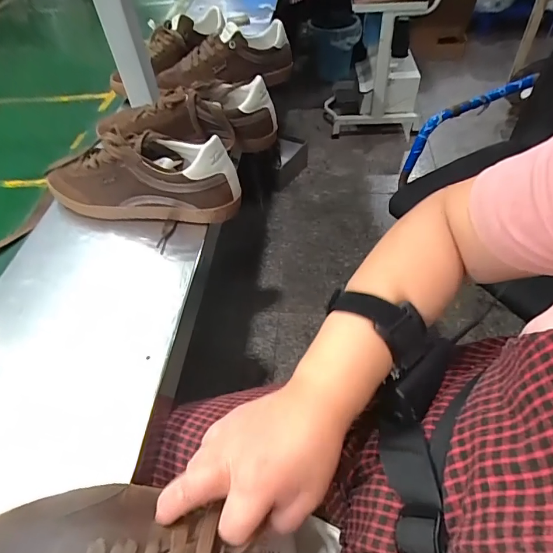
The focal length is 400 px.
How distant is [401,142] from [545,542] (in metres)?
1.84

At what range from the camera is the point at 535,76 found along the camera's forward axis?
101.3cm

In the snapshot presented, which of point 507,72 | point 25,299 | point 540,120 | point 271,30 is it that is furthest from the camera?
point 507,72

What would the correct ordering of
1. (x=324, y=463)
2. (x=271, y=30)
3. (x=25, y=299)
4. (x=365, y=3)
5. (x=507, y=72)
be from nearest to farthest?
(x=324, y=463)
(x=25, y=299)
(x=271, y=30)
(x=365, y=3)
(x=507, y=72)

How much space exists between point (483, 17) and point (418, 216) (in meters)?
2.01

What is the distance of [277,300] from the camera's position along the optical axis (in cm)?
135.3

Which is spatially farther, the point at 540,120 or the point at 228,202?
the point at 540,120

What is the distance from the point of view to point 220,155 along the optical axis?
1.524 ft

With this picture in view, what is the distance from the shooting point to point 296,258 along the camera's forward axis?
1.43m

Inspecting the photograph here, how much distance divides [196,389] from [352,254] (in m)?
0.70

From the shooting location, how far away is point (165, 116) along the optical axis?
570mm

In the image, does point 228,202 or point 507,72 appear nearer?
point 228,202

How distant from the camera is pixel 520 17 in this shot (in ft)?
6.28

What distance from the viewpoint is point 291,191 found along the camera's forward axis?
1.64 metres

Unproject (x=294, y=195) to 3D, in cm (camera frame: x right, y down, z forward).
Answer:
(7.4, -32.9, 162.9)

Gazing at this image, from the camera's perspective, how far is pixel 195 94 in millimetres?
549

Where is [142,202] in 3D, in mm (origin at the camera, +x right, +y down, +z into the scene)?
(-165, -91, 496)

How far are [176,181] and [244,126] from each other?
163mm

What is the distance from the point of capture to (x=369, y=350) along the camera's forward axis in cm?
28.6

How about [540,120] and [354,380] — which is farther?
[540,120]

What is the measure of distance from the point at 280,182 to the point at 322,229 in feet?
0.95

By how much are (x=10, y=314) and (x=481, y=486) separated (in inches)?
18.17

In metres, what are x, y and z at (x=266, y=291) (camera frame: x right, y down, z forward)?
(-0.033, 0.050, 1.369)
